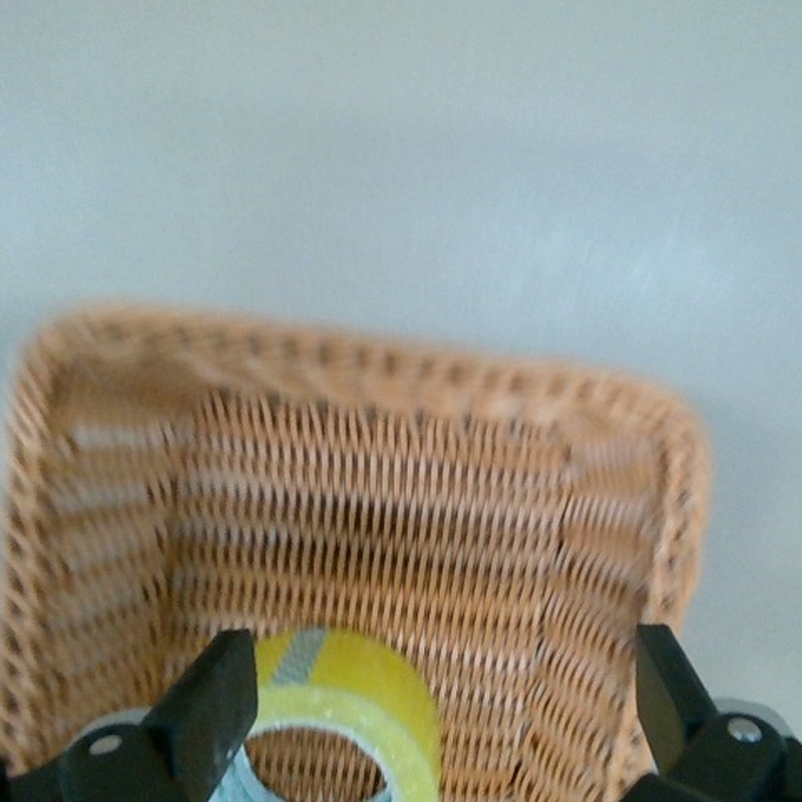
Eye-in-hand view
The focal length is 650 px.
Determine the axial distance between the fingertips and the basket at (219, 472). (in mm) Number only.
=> 121
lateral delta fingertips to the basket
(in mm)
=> left by 106
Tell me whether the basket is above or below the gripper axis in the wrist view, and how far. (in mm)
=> up by 16
